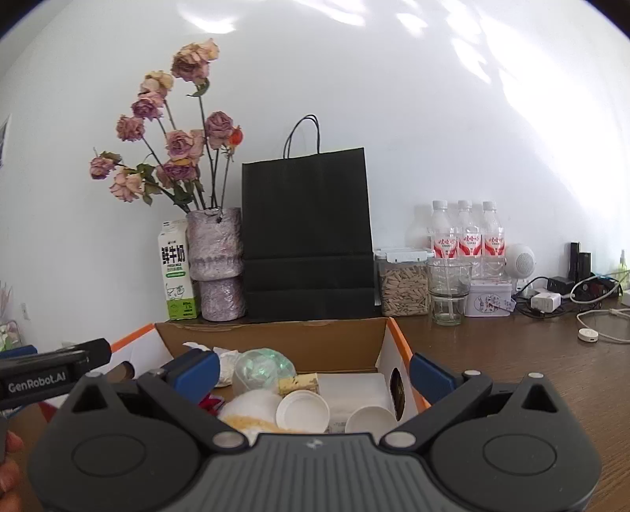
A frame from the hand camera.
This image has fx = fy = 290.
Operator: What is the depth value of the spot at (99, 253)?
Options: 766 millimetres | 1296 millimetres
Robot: 766 millimetres
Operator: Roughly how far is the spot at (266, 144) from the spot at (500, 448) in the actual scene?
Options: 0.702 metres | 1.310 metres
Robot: 0.702 metres
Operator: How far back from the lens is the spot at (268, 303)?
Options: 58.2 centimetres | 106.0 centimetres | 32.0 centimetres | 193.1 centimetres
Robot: 58.2 centimetres
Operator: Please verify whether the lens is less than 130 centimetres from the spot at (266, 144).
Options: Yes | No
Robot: Yes
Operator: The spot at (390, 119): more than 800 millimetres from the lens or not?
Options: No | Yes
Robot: No
